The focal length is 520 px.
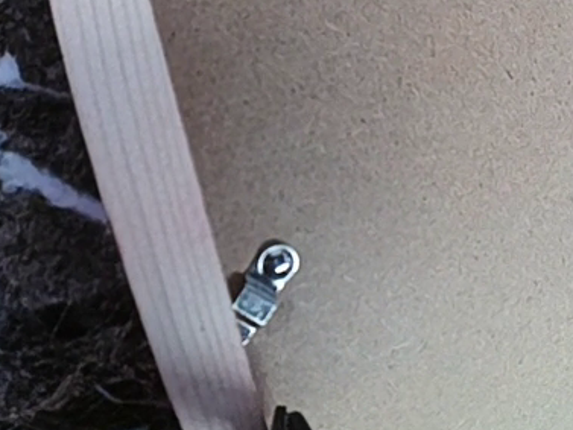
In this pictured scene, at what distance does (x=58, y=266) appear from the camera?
0.308 feet

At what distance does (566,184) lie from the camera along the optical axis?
0.433ft

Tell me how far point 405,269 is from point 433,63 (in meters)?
0.046

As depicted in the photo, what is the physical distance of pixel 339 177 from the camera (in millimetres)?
107

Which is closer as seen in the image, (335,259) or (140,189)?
(140,189)

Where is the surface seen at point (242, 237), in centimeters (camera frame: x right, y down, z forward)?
(-0.9, 0.4, 10.3)

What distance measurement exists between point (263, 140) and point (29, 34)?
0.162 ft

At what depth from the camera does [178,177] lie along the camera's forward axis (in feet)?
0.288

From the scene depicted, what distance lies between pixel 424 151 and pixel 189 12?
0.059 meters

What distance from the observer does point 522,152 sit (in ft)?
0.404

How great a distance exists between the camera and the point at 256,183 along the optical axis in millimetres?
102

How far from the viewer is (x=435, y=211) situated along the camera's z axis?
11.7 centimetres

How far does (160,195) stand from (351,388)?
0.065 metres

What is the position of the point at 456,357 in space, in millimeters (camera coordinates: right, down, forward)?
(44, 37, 128)

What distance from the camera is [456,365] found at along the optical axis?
128 mm

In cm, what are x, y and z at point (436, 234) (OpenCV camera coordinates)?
(3.5, 0.5, 11.8)

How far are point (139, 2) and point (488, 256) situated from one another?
0.099 metres

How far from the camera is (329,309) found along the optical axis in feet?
0.367

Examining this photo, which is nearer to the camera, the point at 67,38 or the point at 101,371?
the point at 67,38

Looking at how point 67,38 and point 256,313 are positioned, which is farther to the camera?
point 256,313
